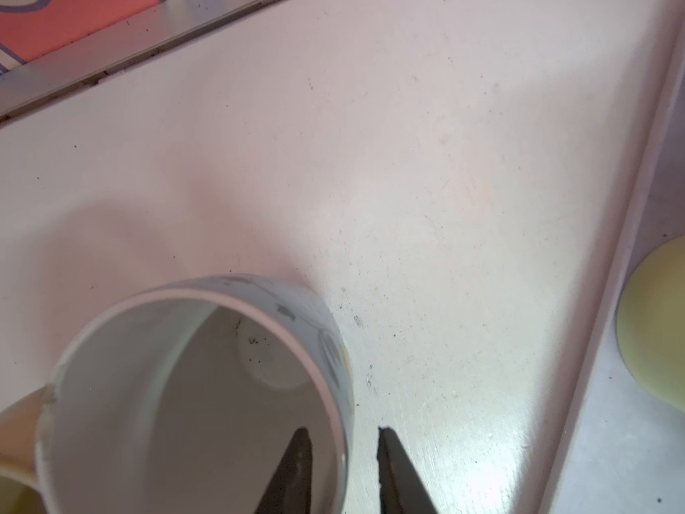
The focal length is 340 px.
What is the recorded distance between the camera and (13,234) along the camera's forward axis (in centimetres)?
20.0

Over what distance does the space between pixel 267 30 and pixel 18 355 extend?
0.229 m

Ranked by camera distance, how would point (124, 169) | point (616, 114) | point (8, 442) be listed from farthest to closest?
point (124, 169)
point (616, 114)
point (8, 442)

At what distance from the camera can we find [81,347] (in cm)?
8.6

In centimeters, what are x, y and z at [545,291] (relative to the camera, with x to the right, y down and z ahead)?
(10.6, 1.7, 17.4)

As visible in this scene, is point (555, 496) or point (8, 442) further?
point (555, 496)

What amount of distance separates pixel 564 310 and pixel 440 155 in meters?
0.099

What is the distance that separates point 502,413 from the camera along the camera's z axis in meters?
0.179

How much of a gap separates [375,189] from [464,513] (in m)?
0.173

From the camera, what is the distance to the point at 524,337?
0.176 metres

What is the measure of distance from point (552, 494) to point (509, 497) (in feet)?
0.069

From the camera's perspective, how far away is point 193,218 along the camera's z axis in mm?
190

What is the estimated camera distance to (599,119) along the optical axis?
16.8 centimetres

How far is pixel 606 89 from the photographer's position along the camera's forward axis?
6.59 inches

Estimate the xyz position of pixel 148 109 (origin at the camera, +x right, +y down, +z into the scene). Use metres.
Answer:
(-0.108, -0.077, 0.190)

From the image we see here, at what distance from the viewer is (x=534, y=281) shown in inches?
6.86

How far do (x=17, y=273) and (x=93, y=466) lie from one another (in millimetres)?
166

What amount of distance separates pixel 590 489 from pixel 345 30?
25.9 centimetres

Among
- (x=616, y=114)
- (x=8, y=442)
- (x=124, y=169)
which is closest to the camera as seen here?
(x=8, y=442)

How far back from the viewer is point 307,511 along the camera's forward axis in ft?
0.257

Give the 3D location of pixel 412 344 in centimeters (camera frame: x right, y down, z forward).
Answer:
(3.8, 4.4, 18.1)

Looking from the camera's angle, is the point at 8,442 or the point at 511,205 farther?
the point at 511,205
